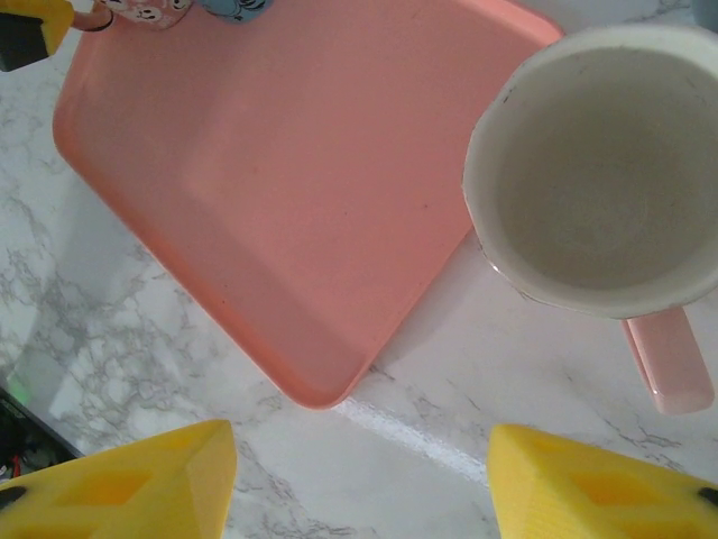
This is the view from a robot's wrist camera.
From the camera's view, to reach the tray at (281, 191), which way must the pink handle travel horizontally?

Left.

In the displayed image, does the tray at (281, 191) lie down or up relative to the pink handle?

Up.

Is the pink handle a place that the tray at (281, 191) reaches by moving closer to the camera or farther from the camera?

Closer.

